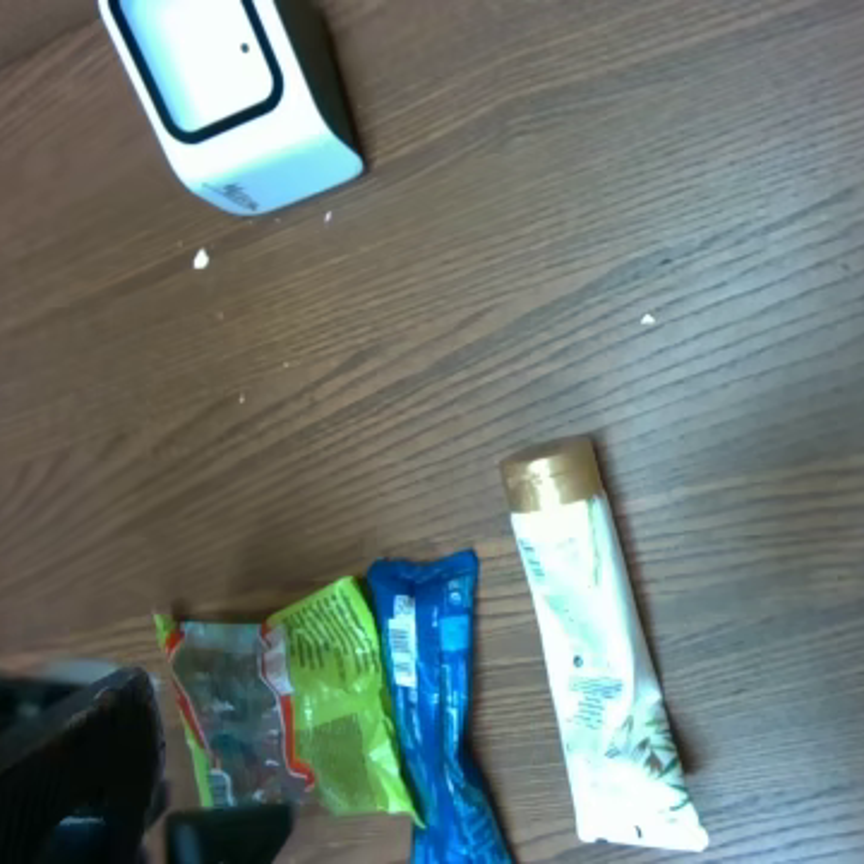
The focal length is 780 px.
> What's the sideways correction so the jaws line up with the packet at [634, 807]?
Roughly 2.1 in to the right for the packet at [634, 807].
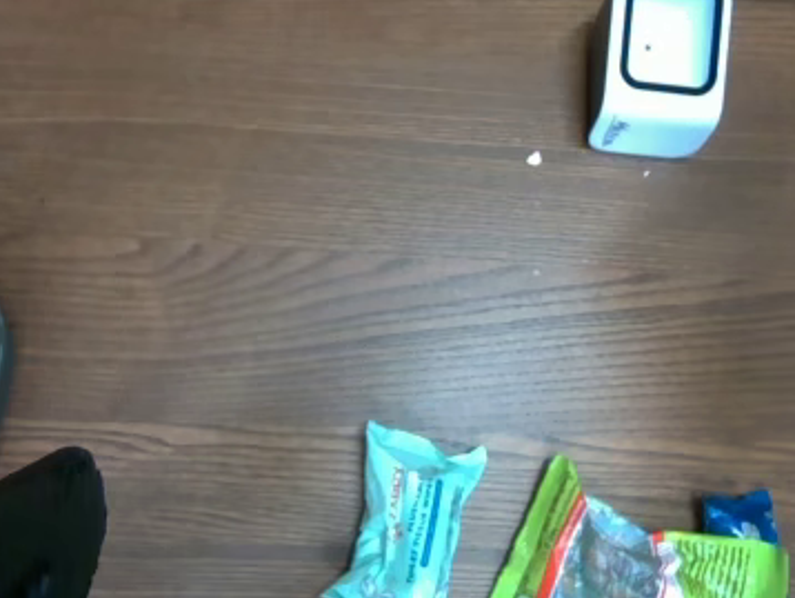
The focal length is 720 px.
> What's the sideways correction so the jaws line up with the packet at [394, 587]?
Roughly 1.8 in to the left for the packet at [394, 587].
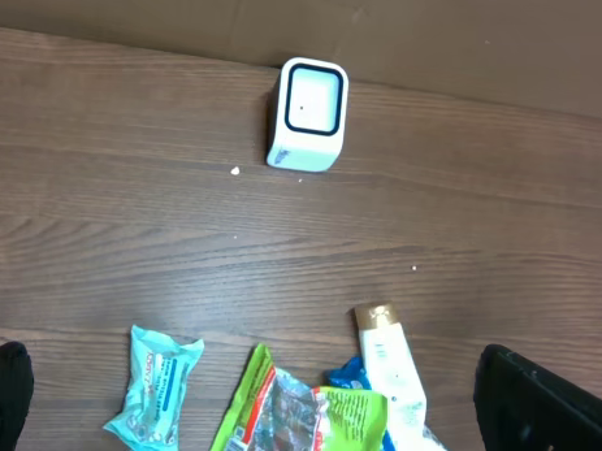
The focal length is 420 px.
> What's the sideways correction so the jaws line up with the packet at [144, 425]?
Roughly 4.0 in to the left for the packet at [144, 425].
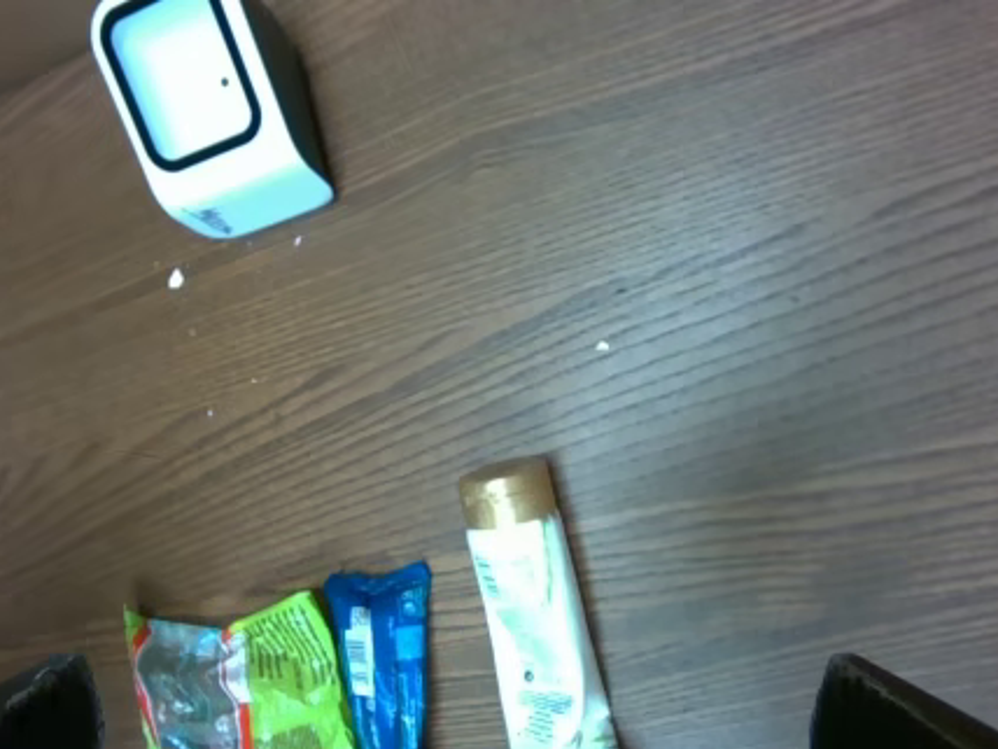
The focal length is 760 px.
> What's the sideways correction so the jaws line up with the packet at [250, 738]?
Roughly 4.9 in to the left for the packet at [250, 738].
